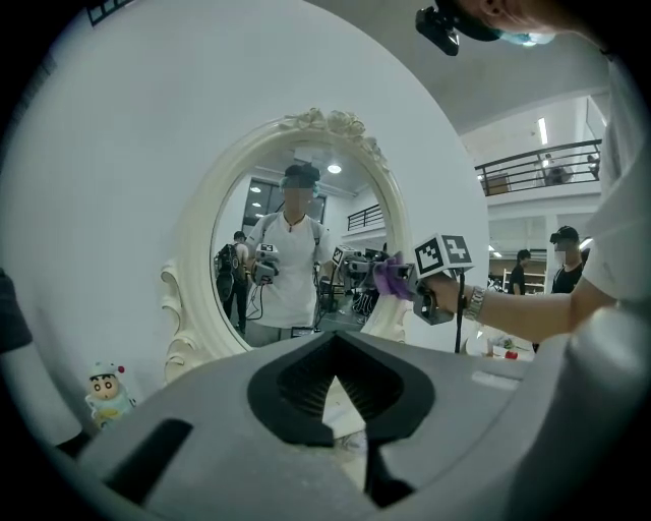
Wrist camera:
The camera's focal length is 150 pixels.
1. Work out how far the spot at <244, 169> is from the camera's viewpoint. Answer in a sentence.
The spot at <244, 169> is at a depth of 10.3 in.
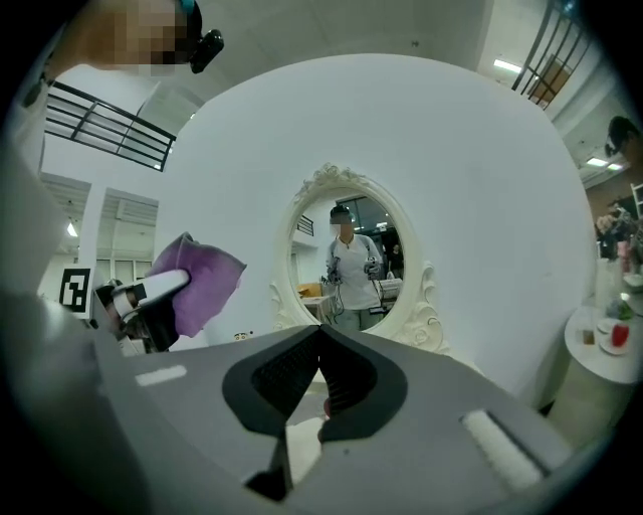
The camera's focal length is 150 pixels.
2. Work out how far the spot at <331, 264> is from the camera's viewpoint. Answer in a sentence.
The spot at <331, 264> is at a depth of 23.9 in.
